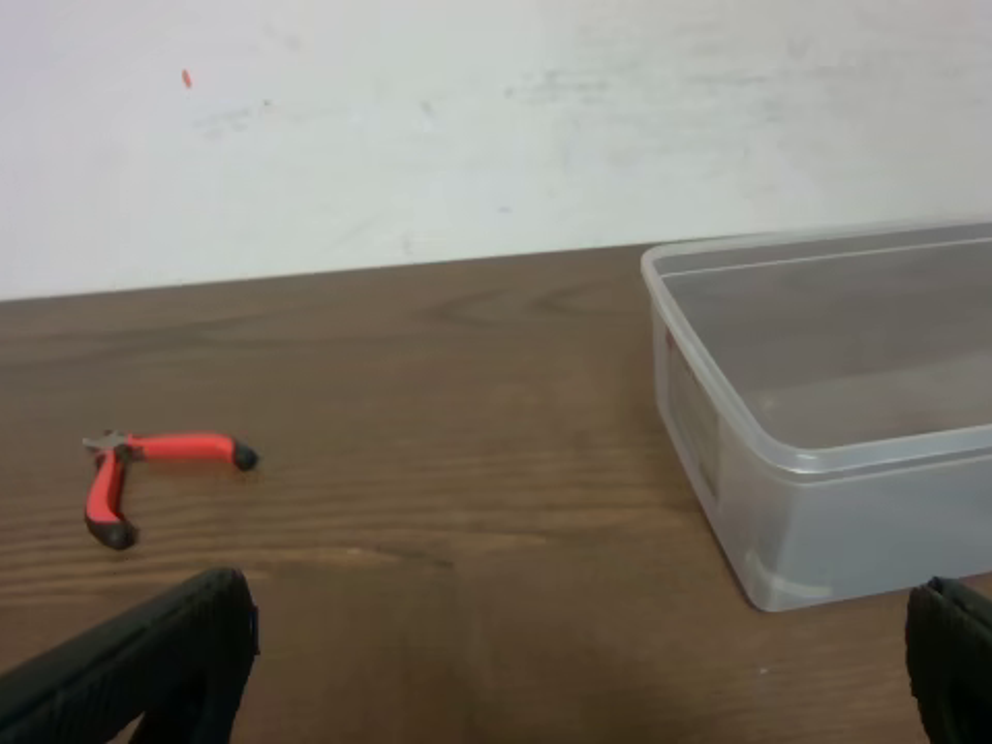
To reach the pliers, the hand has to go left.
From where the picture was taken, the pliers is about 37.9 centimeters away.
